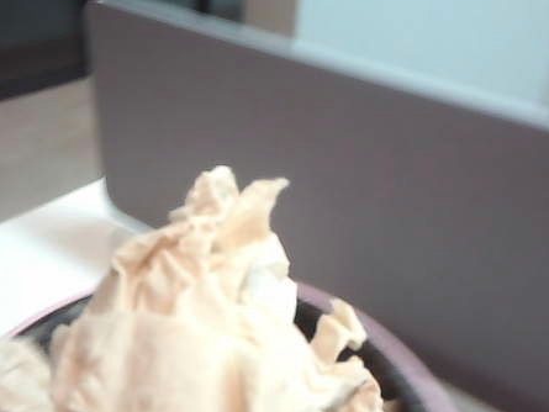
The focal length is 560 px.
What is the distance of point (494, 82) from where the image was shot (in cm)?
186.3

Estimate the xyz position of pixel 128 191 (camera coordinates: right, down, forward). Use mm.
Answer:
(-204, -20, 791)

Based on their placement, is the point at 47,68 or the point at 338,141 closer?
the point at 338,141

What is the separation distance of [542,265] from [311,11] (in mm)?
1383

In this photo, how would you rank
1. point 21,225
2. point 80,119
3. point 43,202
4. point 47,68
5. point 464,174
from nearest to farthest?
point 464,174 → point 21,225 → point 43,202 → point 80,119 → point 47,68

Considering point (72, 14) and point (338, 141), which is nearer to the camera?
point (338, 141)

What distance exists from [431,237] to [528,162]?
118 millimetres

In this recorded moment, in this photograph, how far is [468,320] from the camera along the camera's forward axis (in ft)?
1.816

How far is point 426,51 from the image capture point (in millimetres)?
1795

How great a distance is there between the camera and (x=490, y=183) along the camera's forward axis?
48.4 cm

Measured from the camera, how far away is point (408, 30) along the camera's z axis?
175.7 centimetres

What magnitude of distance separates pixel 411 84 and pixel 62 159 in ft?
7.658

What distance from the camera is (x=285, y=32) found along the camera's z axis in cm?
180.1

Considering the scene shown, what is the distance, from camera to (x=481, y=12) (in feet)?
5.712

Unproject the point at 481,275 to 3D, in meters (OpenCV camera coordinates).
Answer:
(0.194, 0.065, 0.524)

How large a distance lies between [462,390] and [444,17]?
1430mm

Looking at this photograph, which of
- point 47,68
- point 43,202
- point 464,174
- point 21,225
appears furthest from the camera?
point 47,68

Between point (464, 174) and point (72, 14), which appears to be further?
point (72, 14)

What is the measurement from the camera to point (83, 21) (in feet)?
11.043

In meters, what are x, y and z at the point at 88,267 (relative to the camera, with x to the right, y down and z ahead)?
(-0.254, 0.083, 0.773)

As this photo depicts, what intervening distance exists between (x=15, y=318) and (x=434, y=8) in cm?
151.8

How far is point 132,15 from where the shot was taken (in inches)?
25.53

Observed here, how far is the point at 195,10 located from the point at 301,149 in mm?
3684
